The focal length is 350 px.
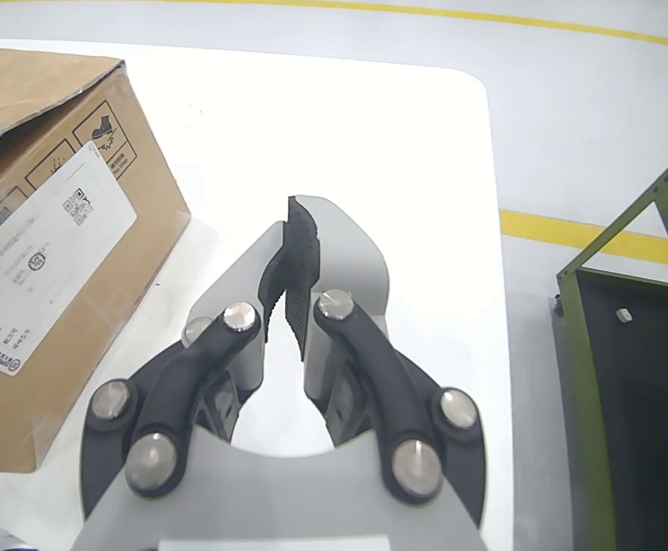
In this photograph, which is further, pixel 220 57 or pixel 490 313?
pixel 220 57

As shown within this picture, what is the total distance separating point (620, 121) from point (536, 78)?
15.21 inches

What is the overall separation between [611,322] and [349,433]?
3.178 ft

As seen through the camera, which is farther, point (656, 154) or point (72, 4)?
point (72, 4)

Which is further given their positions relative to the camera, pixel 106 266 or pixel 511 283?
pixel 511 283

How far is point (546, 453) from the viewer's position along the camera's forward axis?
2.708ft

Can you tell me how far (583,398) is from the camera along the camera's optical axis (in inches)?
29.84

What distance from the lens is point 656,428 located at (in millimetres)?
730

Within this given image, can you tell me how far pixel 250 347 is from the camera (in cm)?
8.3

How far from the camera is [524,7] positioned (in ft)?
6.159

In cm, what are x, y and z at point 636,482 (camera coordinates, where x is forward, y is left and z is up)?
(68.2, -54.0, -37.0)

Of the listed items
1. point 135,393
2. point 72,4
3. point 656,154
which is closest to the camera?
point 135,393

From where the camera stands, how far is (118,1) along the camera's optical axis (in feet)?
6.095

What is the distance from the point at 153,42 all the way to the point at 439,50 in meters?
1.489

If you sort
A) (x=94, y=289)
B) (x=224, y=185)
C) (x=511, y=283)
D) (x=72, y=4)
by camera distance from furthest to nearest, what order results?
(x=72, y=4) > (x=511, y=283) > (x=224, y=185) > (x=94, y=289)

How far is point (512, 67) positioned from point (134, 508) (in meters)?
1.989

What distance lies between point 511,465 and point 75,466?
0.955 feet

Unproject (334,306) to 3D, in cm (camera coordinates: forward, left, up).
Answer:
(8.8, 0.1, -0.8)

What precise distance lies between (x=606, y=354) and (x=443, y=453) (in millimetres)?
918

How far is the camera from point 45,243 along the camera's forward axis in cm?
18.1

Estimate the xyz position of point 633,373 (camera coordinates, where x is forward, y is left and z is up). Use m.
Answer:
(0.781, -0.615, -0.202)

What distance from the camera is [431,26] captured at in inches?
68.00

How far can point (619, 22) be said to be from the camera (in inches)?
72.31
